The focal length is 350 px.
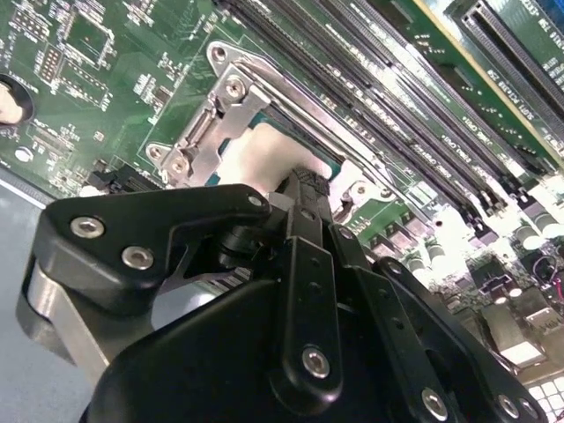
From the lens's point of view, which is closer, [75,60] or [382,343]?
[382,343]

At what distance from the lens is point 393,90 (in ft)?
0.44

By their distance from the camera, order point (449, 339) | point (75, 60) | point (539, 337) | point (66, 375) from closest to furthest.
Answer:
point (449, 339)
point (75, 60)
point (539, 337)
point (66, 375)

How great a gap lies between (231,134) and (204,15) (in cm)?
4.5

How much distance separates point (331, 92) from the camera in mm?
138

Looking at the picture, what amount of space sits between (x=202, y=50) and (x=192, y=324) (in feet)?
0.36

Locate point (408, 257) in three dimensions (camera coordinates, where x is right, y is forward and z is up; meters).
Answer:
(0.067, 0.183, -0.025)

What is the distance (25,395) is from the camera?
0.878ft

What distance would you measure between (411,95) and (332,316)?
0.322 feet

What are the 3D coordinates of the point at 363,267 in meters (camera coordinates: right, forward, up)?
(0.026, 0.109, -0.018)

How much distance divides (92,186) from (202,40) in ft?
0.27

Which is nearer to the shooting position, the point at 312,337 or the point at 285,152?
the point at 312,337

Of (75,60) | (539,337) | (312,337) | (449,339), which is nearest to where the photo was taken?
(312,337)

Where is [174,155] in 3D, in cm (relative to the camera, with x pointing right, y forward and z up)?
(-4.8, 15.8, 2.5)

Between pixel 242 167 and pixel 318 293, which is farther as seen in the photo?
pixel 242 167

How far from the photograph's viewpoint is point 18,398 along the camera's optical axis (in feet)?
0.87

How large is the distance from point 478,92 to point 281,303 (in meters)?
0.09

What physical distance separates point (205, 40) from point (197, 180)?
2.33 inches

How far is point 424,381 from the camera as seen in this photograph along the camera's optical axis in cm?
7.0

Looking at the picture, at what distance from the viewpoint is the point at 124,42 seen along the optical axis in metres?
0.14

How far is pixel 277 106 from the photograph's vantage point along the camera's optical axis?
14.2 centimetres

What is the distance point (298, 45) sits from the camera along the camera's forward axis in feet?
0.43

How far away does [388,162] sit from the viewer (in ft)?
0.50
